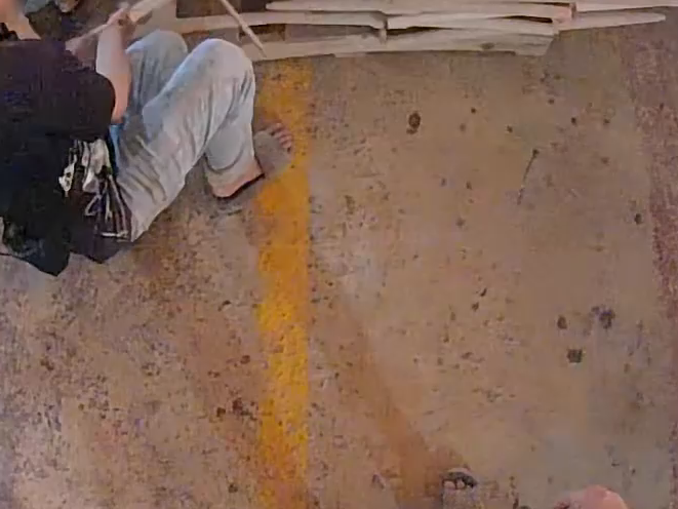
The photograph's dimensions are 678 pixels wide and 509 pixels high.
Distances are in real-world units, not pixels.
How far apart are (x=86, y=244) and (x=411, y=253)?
2.419 feet

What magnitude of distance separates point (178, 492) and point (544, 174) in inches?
46.47

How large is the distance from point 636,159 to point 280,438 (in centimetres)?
113.3

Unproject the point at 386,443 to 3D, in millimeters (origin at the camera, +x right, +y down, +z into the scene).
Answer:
(107, 415, 1351)

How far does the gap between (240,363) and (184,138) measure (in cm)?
57.1

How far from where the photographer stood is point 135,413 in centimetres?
147.3

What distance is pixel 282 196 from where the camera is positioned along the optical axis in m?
1.57

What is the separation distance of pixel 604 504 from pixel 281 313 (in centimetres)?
98.7

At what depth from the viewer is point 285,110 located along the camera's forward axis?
5.370 feet

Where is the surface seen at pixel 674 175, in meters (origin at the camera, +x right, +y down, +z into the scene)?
(0.863, -0.229, 1.470)

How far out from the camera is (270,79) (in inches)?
65.90

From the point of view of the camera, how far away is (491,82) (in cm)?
161.3

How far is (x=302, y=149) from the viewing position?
160.9 centimetres

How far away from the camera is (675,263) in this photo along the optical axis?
4.579 feet

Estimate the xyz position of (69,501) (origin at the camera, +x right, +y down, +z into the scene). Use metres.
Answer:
(-0.689, 0.610, 1.415)

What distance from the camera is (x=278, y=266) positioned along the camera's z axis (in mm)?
1514

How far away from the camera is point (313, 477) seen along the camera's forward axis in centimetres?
134.4

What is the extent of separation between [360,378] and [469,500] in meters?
0.37
